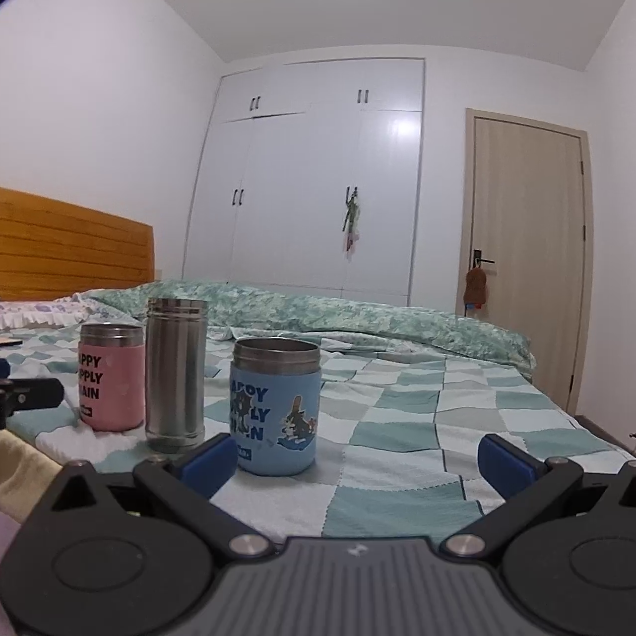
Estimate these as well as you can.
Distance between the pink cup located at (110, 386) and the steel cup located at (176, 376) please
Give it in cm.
about 9.5 centimetres
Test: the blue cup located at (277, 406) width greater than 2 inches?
yes
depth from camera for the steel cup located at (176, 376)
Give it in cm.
about 31.7 centimetres
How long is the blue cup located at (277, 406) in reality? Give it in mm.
about 124 millimetres
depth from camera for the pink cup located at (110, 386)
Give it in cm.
about 32.8 centimetres
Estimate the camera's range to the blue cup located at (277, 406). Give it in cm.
about 29.6 centimetres
